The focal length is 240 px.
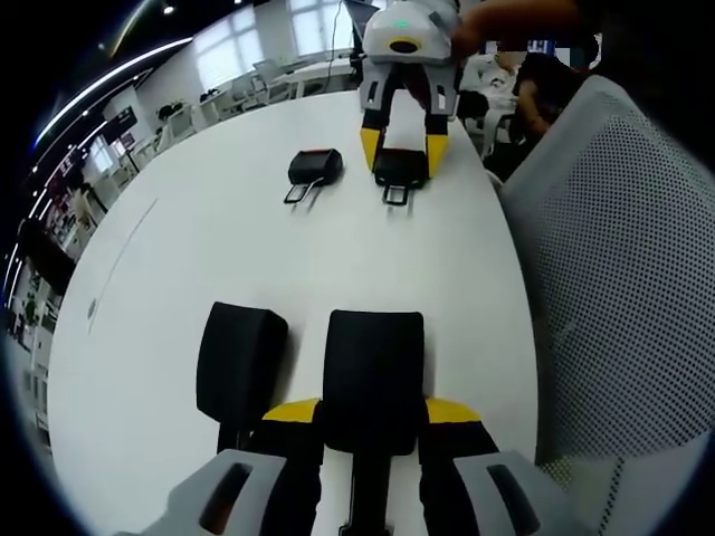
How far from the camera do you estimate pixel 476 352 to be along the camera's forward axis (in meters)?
0.136

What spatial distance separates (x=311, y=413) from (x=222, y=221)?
0.223 metres

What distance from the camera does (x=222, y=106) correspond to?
6.769ft

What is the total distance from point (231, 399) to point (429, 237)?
0.179 metres

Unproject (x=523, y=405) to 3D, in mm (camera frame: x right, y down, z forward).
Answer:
(98, 77, 114)

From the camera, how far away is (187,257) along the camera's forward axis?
0.648 ft

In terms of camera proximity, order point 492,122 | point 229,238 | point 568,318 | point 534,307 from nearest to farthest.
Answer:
point 568,318
point 534,307
point 229,238
point 492,122

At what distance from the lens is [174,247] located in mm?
209

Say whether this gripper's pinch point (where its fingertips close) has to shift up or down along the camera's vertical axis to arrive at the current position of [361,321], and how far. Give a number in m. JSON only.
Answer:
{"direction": "up", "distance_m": 0.041}

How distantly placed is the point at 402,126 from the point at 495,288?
0.280 m

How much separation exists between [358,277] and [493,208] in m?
0.146

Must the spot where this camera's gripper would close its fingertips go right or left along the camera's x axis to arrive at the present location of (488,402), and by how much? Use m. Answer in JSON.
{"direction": "right", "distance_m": 0.069}

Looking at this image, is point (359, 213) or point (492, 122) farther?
point (492, 122)

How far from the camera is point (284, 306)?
16.2 centimetres

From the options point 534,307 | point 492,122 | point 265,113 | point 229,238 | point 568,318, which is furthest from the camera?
point 492,122

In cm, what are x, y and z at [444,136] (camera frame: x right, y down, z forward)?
(7.4, -14.7, 19.6)

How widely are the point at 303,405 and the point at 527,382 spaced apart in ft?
0.447

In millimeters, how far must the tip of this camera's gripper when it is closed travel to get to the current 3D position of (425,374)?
35

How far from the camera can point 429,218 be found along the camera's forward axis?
0.194m

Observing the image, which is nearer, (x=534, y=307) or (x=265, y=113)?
(x=534, y=307)

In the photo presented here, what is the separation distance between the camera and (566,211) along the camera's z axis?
0.466ft

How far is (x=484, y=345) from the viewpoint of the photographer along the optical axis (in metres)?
0.138

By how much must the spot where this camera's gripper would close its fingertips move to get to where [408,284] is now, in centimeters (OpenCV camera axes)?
(2.3, -5.9, 4.9)

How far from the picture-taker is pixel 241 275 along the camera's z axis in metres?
0.179

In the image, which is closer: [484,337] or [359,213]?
[484,337]

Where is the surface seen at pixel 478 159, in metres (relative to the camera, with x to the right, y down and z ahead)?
(0.135, -0.156, 0.244)

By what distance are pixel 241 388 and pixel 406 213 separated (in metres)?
0.180
